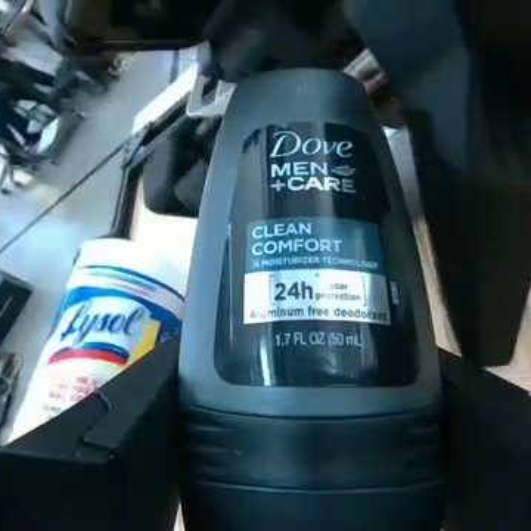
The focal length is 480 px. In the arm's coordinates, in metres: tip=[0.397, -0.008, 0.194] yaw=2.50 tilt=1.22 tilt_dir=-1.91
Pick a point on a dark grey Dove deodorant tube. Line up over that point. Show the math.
Dark grey Dove deodorant tube: at (304, 251)
Spot straight below the gripper: (297, 353)
Gap right in the image ≈ 0.022 m
Gap up in the image ≈ -0.005 m, after correcting for the viewing angle (in raw pixels, the point is above the landing spot)
Image right, in the arm's axes = (cos(yaw), sin(yaw)) = (cos(2.50), sin(2.50)) = (-0.801, 0.598)
Image up, in the arm's axes = (-sin(yaw), cos(yaw)) = (-0.598, -0.801)
Move = gap right × image right + gap up × image up = 0.022 × (-0.801, 0.598) + (-0.005) × (-0.598, -0.801) = (-0.015, 0.017) m
Goal = tip + move = (0.397, -0.008) + (-0.015, 0.017) = (0.382, 0.009) m
Length of the move = √((-0.015)² + 0.017²) = 0.023 m
Lined up to begin with (within 0.02 m)? 0.023 ≥ 0.02, so no
